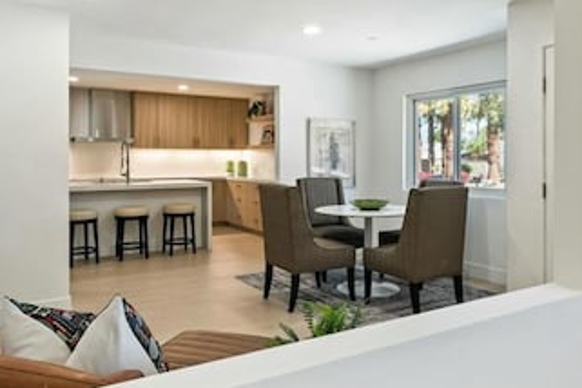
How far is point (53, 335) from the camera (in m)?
1.526
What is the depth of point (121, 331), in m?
1.419
